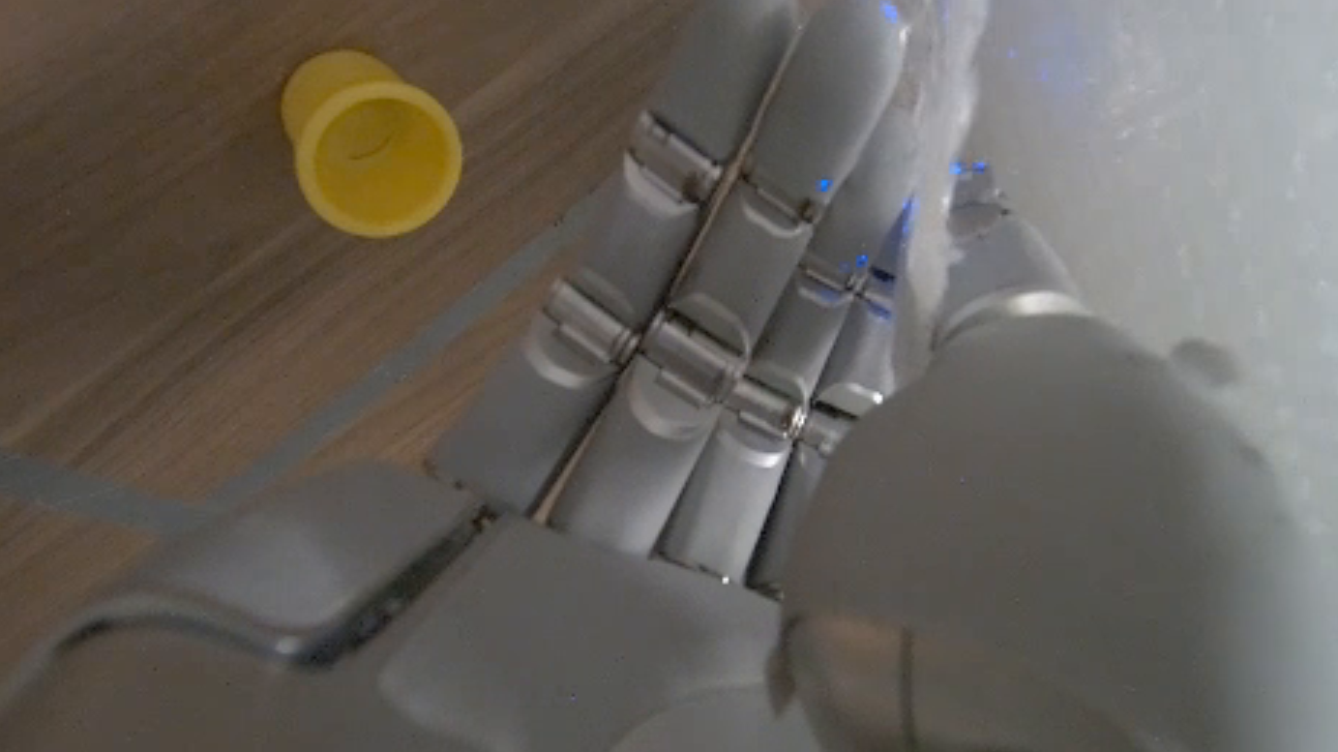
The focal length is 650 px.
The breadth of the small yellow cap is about 5.1 centimetres.
